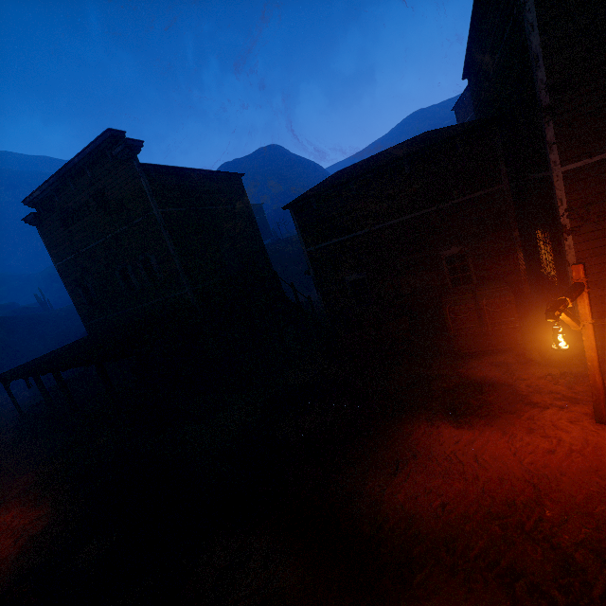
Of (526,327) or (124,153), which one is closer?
(526,327)

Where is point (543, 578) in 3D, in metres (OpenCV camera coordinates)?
(3.33, 3.80, 4.19)

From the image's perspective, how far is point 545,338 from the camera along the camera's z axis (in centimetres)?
903

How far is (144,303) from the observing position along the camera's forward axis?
16672 mm

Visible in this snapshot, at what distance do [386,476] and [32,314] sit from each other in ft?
212

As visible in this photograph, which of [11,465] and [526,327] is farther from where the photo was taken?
[11,465]

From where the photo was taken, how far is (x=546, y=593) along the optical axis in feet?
13.2

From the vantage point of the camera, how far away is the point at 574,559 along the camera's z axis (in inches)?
168

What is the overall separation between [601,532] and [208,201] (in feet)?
61.9

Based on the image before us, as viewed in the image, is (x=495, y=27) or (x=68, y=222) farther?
(x=68, y=222)

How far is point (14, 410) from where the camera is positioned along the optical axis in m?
25.5

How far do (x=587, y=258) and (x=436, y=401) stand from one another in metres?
5.30

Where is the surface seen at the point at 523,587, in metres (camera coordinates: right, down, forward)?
(3.02, 3.91, 4.16)

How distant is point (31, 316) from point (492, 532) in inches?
2580

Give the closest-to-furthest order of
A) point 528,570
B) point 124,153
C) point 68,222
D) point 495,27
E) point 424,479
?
point 528,570 → point 424,479 → point 495,27 → point 124,153 → point 68,222

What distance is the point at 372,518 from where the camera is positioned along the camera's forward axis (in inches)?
230

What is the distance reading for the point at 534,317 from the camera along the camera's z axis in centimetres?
1109

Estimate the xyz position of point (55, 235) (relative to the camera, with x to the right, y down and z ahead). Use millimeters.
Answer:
(-14735, -4029, 18031)

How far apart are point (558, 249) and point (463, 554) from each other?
801 cm

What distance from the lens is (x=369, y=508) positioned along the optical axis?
6.06 metres

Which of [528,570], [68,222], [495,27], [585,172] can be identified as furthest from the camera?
[68,222]

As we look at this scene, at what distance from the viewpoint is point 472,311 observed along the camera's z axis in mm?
10000

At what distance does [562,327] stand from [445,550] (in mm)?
8520
